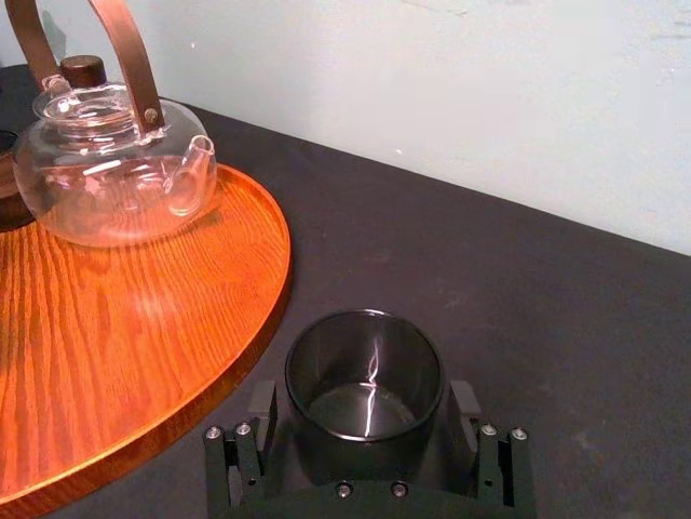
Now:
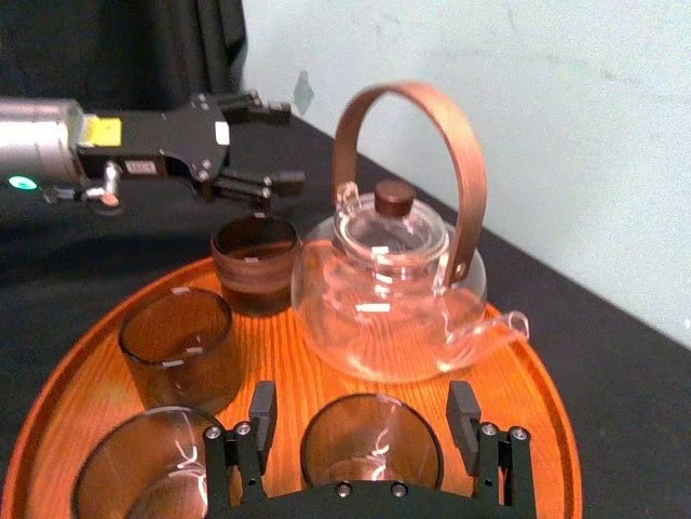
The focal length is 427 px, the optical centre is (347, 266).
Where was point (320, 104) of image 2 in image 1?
[73, 44]
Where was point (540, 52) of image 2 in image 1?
out of view
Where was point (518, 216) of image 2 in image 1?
[269, 107]
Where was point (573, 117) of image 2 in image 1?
out of view
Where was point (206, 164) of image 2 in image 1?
out of view
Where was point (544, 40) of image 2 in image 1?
out of view
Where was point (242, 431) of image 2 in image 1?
on the gripper
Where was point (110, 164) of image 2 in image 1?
out of view
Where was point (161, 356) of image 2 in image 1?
out of view
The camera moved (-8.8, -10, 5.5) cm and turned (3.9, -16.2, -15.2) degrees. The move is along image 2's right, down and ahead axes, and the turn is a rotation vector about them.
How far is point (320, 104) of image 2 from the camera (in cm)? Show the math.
Match in image 1: (73, 44)
Lens distortion: small
With the camera's turn undone = (73, 44) rotated by (-3.9, 16.2, 15.2) degrees = (277, 60)
Disparity in y = 60 − 104 = -44 px
Pixels from centre = 60 − 266 = -206 px
Depth = (focal length × move down − pixels from centre × move ahead) / disparity = (427 × (-10) − (-206) × 5.5) / (-44) = (-4270 − (-1133)) / (-44) = -3137 / (-44) = 71.3 cm
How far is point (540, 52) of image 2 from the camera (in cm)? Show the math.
Match in image 1: out of view, so can't triangulate
Depth ≈ 38.9 cm
